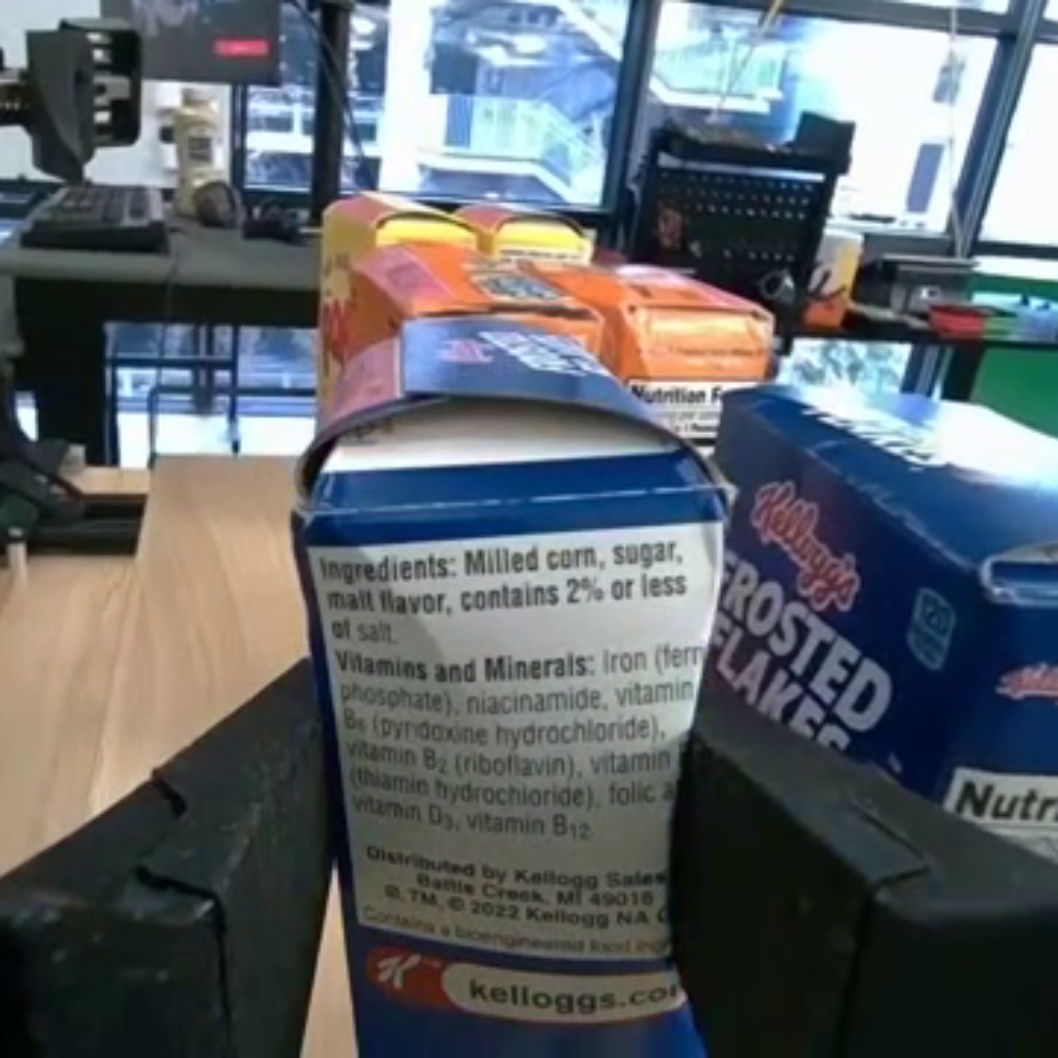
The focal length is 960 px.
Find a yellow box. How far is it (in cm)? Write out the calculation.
Location: (521, 233)
Edges: (475, 228), (592, 242)
Size in the image = √((592 − 475)² + (242 − 228)²) = 118 px
Actual size ≈ 4.6 cm
Depth = focal length × actual size ÷ size in the image = 960 × 4.6 ÷ 118 = 37.4 cm
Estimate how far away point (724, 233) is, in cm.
221.2
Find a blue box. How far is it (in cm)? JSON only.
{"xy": [1018, 621], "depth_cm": 8.9}
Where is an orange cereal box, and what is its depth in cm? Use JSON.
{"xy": [418, 280], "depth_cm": 22.3}
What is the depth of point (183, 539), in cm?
37.8
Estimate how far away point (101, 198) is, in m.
1.222
